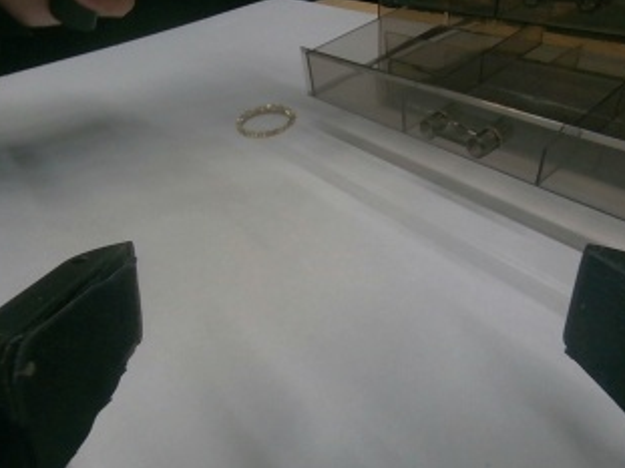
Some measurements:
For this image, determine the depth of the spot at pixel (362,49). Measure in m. It's 0.275 metres away.
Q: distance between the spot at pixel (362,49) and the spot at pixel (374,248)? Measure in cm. Looks like 14.0 centimetres.
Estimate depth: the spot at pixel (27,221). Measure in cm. Maybe 25.7 centimetres.
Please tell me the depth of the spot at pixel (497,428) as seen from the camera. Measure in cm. Approximately 14.1 centimetres.
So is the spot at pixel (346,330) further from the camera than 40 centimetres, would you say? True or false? False
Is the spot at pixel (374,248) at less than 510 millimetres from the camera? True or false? True
